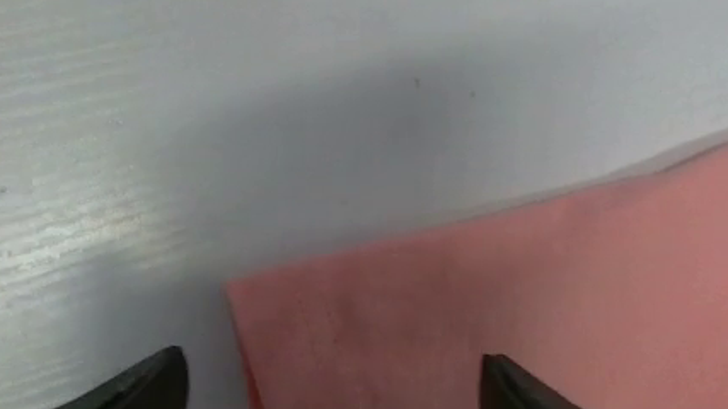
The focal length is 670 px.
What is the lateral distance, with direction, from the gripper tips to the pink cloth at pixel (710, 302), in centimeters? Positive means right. +10.6
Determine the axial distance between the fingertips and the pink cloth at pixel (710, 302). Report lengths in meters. 0.036
